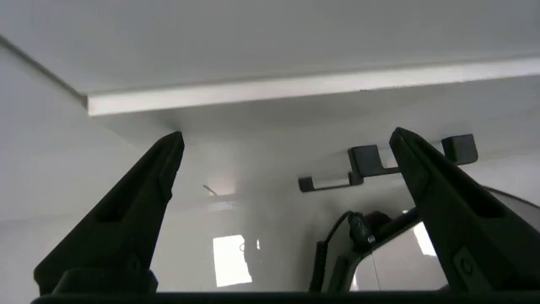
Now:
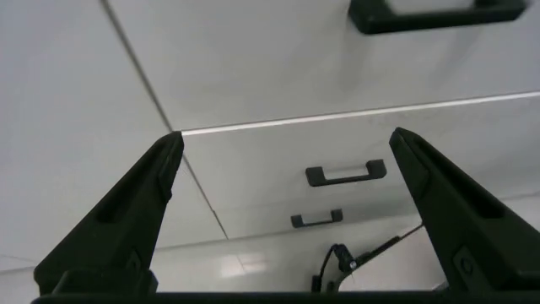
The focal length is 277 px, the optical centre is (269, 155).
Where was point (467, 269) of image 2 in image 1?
on the gripper
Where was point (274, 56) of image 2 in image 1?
out of view
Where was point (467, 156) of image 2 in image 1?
out of view
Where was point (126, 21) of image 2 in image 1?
out of view
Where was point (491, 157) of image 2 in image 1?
out of view
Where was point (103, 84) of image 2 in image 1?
out of view
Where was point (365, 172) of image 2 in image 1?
hidden
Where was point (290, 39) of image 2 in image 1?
out of view
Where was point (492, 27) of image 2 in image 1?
out of view
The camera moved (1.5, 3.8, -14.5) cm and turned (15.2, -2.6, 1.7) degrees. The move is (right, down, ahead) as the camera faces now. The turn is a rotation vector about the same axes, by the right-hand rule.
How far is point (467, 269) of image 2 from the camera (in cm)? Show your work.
Same point in image 1: it moves with the camera, so can't triangulate
Depth by eye ≈ 8.3 cm
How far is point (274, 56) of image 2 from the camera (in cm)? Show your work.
Same point in image 1: out of view, so can't triangulate
Depth by eye ≈ 18.9 cm
